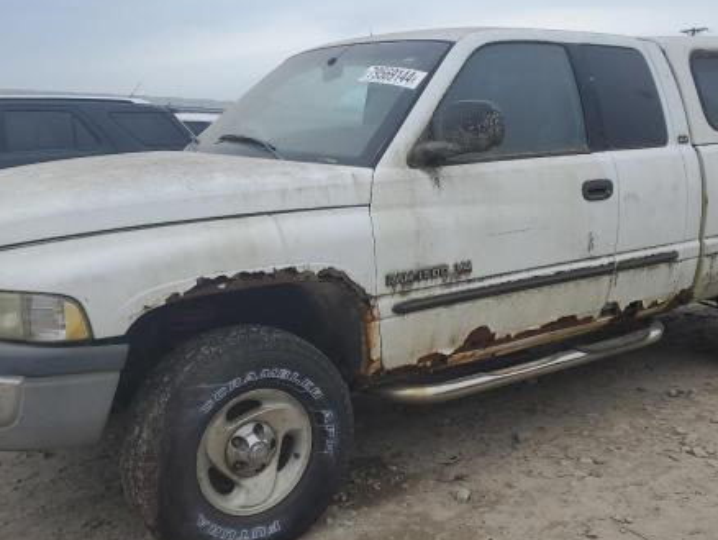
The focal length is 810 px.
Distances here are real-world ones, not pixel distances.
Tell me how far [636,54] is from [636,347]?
57.9 inches

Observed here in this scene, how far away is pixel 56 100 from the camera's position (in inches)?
309

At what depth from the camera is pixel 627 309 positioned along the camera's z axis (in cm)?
397

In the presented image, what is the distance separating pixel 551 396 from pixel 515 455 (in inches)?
31.9

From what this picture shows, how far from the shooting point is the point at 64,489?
343 centimetres

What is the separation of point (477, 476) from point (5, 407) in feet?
6.35

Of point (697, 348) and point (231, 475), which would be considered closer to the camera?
point (231, 475)

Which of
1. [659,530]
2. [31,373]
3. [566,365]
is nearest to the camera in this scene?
[31,373]

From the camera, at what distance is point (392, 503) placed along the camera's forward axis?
3.23 m

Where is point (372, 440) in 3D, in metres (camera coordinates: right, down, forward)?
(0.07, 0.82, 3.86)

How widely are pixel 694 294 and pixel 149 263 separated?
9.81 feet

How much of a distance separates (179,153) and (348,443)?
1.50 meters

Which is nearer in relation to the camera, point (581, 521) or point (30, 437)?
point (30, 437)

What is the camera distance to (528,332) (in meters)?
3.58

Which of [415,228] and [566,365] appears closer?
[415,228]

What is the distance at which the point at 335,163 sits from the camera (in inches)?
123

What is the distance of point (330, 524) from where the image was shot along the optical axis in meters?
3.07

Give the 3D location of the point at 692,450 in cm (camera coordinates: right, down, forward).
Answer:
(153, 83, 363)

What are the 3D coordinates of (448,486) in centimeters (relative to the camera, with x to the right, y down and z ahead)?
(38, 91, 337)

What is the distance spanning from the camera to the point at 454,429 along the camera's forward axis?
3.97 meters

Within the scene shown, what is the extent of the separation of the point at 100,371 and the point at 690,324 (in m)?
4.66

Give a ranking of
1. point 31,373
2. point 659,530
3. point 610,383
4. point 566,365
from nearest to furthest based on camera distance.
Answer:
1. point 31,373
2. point 659,530
3. point 566,365
4. point 610,383

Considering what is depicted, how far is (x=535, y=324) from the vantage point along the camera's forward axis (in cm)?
358
